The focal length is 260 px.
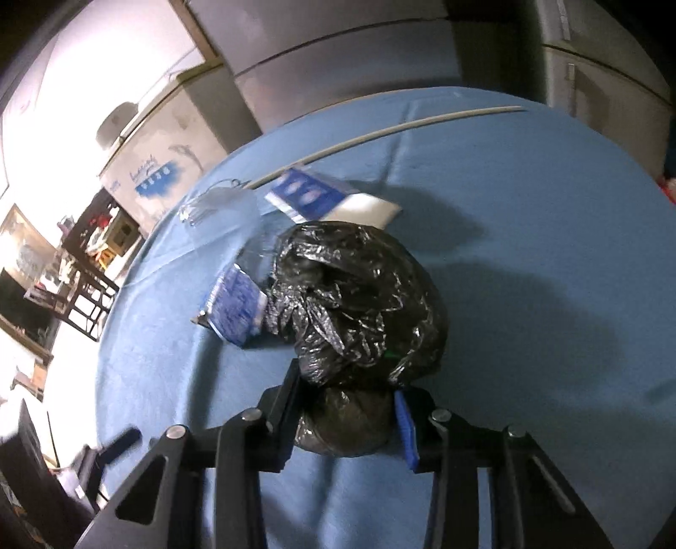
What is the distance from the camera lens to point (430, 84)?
41.4cm

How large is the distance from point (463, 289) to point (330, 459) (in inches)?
4.92

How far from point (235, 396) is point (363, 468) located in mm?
98

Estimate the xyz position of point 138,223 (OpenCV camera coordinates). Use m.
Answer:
(-1.305, -0.470, 1.247)

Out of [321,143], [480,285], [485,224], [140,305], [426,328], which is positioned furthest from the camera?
[321,143]

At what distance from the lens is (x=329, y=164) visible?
0.281 meters

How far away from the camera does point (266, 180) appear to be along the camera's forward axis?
1.024ft

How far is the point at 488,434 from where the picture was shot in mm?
65

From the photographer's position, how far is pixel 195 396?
0.549 feet

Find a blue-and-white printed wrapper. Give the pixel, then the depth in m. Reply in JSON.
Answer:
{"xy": [235, 306], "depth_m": 0.158}

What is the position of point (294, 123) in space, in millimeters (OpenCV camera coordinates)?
(-97, -360, 449)

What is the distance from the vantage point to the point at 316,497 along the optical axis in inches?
4.29

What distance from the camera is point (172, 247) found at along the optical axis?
0.320 meters

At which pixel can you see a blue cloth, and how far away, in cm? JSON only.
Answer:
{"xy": [528, 254], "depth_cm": 14.2}

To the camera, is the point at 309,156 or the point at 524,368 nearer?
the point at 524,368

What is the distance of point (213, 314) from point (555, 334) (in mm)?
222

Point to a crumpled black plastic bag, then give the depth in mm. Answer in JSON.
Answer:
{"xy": [359, 304], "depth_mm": 99}

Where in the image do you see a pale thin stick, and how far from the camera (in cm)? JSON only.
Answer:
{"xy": [402, 127], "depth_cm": 28.3}

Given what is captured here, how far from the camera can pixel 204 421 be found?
6.07 inches

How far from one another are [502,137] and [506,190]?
119 mm

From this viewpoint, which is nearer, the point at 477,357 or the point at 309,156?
the point at 477,357
